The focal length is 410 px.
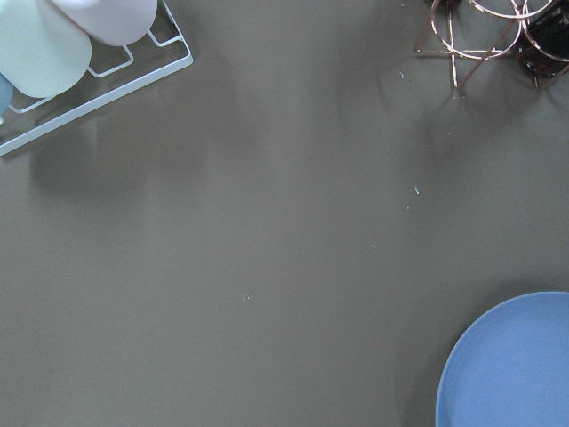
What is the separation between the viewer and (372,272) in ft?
1.353

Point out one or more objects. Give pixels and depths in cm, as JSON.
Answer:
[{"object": "plate", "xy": [511, 364], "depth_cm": 39.1}]

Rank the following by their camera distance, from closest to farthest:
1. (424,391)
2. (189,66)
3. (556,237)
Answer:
1. (424,391)
2. (556,237)
3. (189,66)

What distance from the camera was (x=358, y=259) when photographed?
1.363ft

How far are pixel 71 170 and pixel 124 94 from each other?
0.101 meters

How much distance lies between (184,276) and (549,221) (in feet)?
1.234

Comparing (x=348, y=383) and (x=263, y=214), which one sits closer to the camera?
(x=348, y=383)

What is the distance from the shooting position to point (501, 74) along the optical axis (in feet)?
1.511

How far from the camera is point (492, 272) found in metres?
0.412

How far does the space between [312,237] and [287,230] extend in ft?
0.086

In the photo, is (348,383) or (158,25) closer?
(348,383)

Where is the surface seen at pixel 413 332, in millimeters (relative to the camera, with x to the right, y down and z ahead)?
(124, 112, 400)

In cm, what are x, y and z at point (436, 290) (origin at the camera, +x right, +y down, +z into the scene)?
(15.0, 7.4, 40.8)

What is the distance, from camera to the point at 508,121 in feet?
1.470

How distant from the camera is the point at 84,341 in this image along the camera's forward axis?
0.400m

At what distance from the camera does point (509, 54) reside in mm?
465

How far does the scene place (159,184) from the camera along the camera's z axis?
0.435 m

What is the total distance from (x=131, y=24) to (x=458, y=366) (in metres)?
0.436
